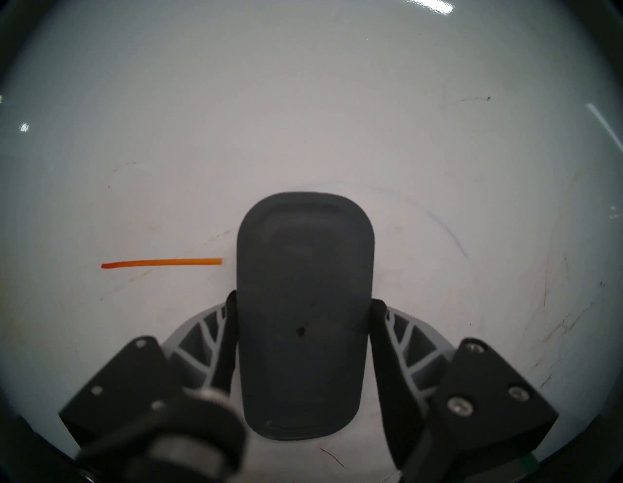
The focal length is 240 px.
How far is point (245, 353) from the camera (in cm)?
10.0
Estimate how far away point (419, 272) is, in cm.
12.9
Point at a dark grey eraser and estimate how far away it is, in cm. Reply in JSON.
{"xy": [305, 313], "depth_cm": 9.8}
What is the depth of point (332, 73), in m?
0.106
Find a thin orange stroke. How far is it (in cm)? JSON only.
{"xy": [162, 262], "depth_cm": 10.7}
